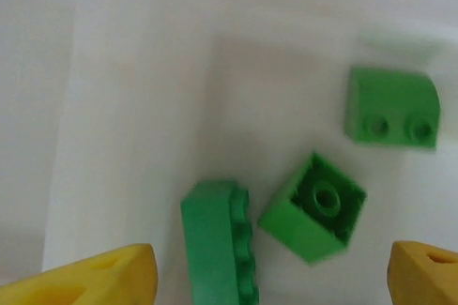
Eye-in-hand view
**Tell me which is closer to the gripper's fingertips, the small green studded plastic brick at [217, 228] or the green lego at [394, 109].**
the small green studded plastic brick

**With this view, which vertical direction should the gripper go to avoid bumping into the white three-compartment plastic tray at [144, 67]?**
down

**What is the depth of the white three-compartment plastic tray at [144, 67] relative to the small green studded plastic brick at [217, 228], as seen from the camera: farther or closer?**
closer

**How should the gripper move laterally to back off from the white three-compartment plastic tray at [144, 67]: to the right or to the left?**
right

